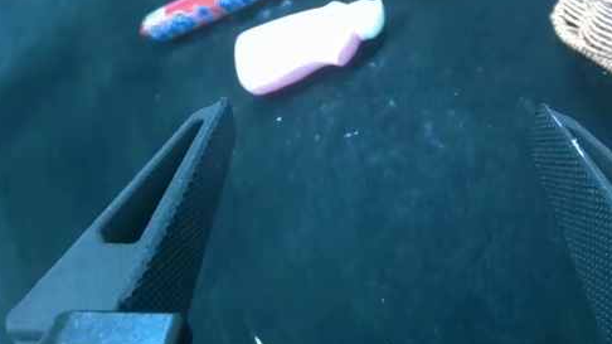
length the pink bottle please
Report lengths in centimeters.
12.1 cm
